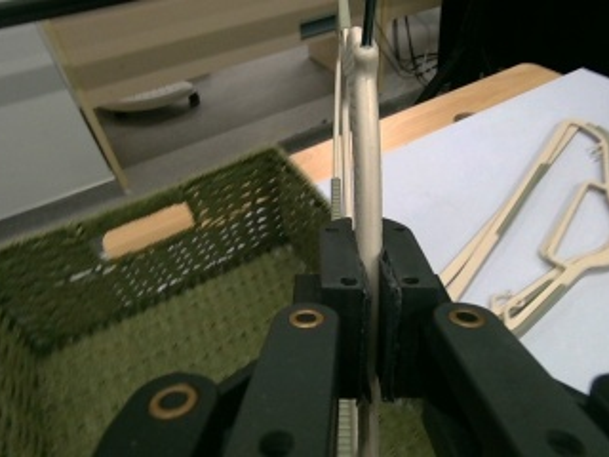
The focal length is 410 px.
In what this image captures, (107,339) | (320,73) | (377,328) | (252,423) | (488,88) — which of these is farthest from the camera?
(320,73)

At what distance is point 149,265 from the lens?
0.376m

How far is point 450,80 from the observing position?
5.216 ft

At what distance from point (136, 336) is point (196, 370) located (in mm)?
71

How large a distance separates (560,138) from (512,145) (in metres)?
0.065

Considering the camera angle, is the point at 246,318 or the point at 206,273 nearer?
the point at 246,318

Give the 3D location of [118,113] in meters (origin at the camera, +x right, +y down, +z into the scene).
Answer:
(-0.852, -0.530, 1.922)

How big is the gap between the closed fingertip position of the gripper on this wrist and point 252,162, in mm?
270

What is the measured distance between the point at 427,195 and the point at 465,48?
1.256 m

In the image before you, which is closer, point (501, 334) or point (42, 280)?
point (501, 334)

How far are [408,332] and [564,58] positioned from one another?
147.2 cm

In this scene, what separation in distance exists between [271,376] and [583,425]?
40 mm

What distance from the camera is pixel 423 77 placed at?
1917 mm

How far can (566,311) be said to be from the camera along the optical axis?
0.365 metres

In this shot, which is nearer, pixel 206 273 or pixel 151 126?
pixel 206 273

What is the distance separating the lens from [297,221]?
38.3 cm

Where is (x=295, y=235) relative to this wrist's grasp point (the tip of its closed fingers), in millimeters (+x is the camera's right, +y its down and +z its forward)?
(-22, -1, 290)

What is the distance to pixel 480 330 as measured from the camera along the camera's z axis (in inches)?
2.68

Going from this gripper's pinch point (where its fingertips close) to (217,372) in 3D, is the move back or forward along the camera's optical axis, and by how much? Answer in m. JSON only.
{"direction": "forward", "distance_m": 0.231}

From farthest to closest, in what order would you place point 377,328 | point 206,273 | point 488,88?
point 488,88, point 206,273, point 377,328

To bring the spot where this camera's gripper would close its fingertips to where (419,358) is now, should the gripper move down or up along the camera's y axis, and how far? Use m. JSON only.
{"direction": "down", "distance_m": 0.018}

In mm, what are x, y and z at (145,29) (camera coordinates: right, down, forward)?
(-489, -613, 1282)

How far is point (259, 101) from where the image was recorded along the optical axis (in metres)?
1.920

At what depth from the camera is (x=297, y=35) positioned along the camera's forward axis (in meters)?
1.534

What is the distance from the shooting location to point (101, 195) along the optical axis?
147.8 cm

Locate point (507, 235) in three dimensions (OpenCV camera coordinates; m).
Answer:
(0.218, 0.007, 0.435)

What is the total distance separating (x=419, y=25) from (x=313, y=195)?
2.034 m
